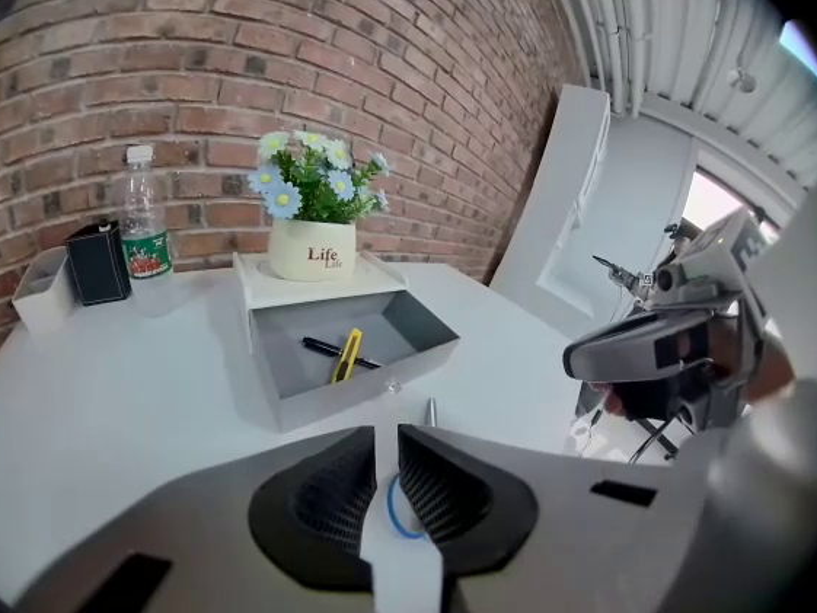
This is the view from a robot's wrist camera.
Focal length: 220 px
### Ranking the white flower pot and the grey box by distance from the camera, which comes out farther?
the grey box

### how long the white flower pot in real life
In centimetres, please.
11.7 centimetres

### If I'm looking through this camera, how far away is the yellow utility knife (centimetres)?
25.2 centimetres

### gripper aperture needed for the white flower pot (centimetres)?
7.4 centimetres

### The yellow utility knife seen at column 345, row 363 is how far from the grey box seen at column 401, row 334 (centimetres)?
12.6 centimetres

